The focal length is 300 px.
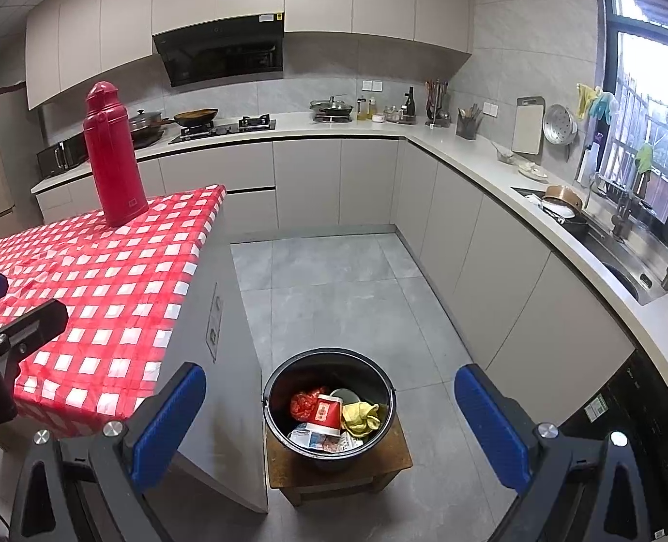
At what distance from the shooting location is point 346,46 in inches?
71.35

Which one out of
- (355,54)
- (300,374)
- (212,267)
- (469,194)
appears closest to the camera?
(300,374)

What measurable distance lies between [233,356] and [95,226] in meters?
0.560

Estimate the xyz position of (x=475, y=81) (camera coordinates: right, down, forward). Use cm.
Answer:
(104.7, -141.2, 168.7)

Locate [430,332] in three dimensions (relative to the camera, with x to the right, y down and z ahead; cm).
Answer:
(51.9, 32.8, 151.8)

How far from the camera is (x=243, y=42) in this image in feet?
5.010

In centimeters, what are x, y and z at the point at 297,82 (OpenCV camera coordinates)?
(-27.6, -146.3, 195.7)

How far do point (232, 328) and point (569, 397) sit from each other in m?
1.120

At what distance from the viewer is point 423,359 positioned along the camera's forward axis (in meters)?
1.374

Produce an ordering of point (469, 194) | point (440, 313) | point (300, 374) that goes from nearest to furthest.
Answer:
point (300, 374) → point (469, 194) → point (440, 313)

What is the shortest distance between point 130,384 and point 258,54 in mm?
2233

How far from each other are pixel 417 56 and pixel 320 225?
165.8cm

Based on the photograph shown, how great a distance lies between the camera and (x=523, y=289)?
37.04 inches

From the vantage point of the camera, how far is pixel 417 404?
3.862ft

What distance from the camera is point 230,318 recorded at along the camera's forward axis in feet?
2.666

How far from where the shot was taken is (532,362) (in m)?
0.892

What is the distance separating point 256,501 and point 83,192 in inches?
88.97

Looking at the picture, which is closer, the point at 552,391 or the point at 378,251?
the point at 552,391

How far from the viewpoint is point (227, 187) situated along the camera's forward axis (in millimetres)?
1846

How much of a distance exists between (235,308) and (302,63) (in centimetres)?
196.7

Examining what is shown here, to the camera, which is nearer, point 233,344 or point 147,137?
point 233,344

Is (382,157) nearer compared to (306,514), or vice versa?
(306,514)

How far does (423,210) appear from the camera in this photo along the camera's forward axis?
1711 mm
